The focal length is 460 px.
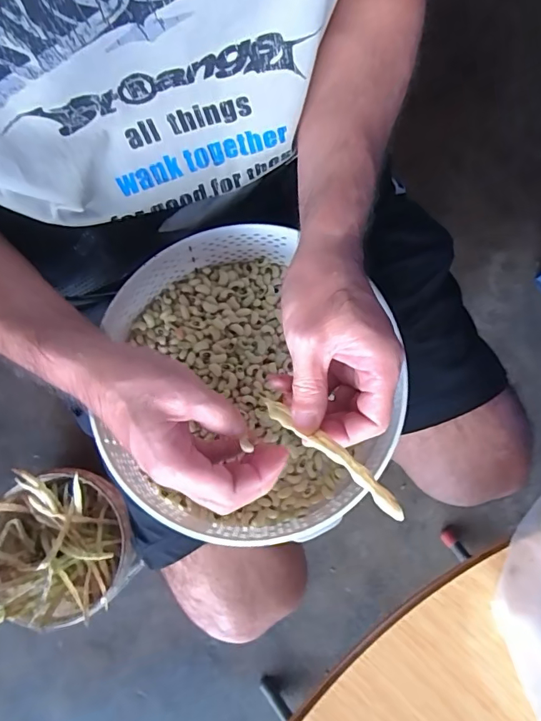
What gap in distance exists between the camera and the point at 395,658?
0.294 m

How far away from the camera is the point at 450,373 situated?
0.381 meters

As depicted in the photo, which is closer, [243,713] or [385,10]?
[385,10]

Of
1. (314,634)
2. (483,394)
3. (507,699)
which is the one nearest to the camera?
(507,699)

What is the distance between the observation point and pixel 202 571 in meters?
0.363

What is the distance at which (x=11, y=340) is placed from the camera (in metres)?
0.283

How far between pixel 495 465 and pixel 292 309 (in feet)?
0.748

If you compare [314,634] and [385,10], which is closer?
[385,10]

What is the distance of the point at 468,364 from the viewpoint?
1.273 feet

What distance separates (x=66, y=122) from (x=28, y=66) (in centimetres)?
5.1

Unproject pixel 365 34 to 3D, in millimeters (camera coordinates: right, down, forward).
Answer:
(67, -229, 325)

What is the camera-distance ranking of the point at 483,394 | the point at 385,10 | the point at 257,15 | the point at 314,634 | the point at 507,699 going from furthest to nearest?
the point at 314,634 → the point at 483,394 → the point at 385,10 → the point at 507,699 → the point at 257,15

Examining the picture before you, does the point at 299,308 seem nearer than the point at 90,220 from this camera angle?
Yes

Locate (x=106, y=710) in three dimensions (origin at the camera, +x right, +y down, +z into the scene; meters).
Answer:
(-0.261, 0.555, 0.734)

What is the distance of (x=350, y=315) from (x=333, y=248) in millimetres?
45

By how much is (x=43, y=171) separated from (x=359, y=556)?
0.761 metres

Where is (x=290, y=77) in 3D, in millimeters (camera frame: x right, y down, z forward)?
(13, -185, 302)

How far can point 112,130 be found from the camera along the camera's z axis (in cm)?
31.8

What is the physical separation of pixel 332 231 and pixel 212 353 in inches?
5.84

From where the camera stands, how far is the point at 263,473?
0.959ft

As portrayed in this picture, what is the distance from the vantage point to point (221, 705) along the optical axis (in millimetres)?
735

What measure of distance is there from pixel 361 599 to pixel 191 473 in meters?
0.633

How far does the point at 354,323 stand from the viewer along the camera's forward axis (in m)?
0.268
